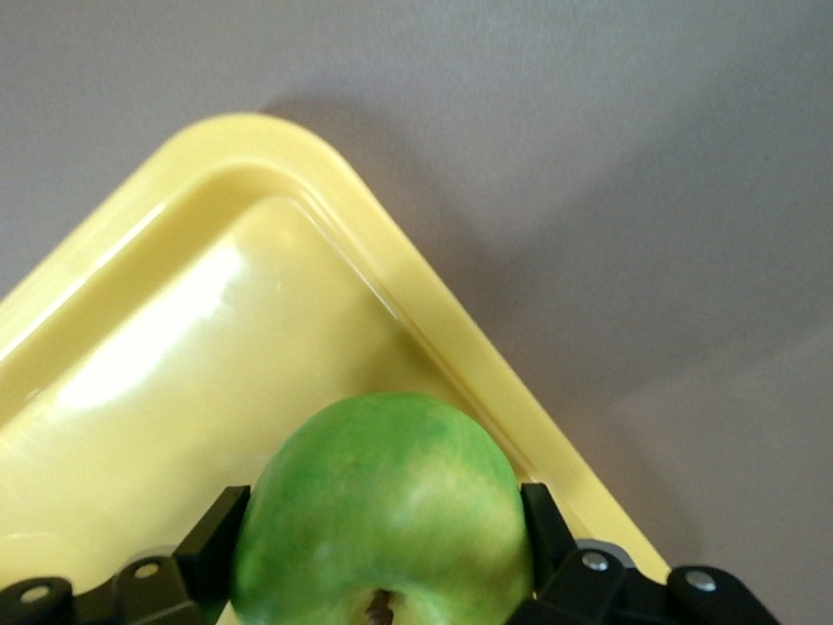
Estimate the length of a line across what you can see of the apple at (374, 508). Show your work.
Actual size ≈ 6.9 cm
Edges: (247, 508), (522, 508)
Size in the image = 522 - 247 = 275 px
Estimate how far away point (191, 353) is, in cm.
18.2
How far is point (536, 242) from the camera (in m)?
0.18
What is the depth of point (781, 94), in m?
0.16
